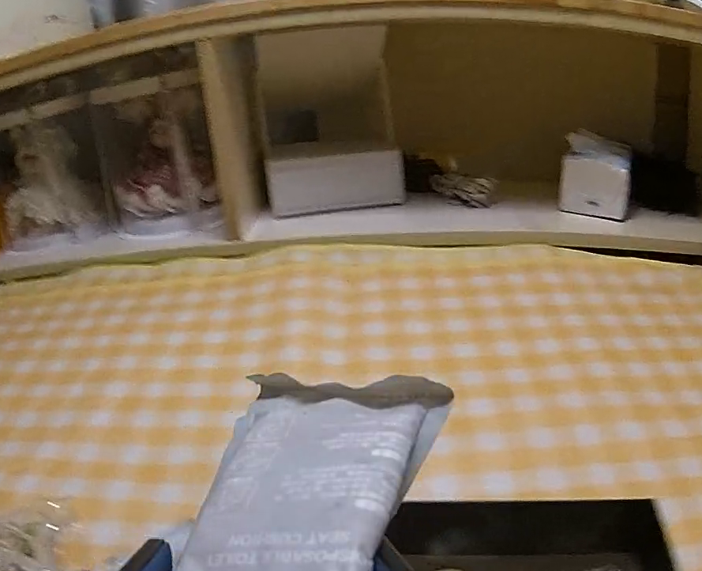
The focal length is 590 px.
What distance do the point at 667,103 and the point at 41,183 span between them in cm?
96.1

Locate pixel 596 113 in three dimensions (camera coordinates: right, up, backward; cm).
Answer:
(38.7, 28.2, -84.3)

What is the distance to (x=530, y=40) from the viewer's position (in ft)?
2.634

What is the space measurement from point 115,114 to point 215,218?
215 mm

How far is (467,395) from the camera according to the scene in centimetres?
46.1

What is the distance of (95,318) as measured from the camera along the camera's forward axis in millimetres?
599

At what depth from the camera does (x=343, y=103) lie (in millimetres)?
849

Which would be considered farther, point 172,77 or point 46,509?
point 172,77

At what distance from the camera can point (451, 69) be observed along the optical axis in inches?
32.57

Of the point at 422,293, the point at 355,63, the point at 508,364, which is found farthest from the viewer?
the point at 355,63

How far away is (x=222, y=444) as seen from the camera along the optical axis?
16.73 inches

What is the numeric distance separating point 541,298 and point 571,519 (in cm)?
32.5

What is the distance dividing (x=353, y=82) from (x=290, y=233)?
0.244m

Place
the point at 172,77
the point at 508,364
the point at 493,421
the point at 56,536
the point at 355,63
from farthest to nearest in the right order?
the point at 355,63, the point at 172,77, the point at 508,364, the point at 493,421, the point at 56,536

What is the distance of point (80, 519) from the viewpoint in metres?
0.357

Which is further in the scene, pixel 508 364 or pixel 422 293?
pixel 422 293

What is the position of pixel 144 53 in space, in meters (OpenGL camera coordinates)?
(-0.234, 0.289, -0.639)

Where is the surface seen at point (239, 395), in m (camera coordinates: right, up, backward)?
(-0.093, -0.091, -0.478)

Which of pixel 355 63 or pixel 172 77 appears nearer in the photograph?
pixel 172 77

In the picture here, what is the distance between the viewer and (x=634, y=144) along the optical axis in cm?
86.0

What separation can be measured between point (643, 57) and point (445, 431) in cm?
72.5

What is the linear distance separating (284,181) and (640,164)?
1.659ft

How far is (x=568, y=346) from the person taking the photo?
1.679 feet
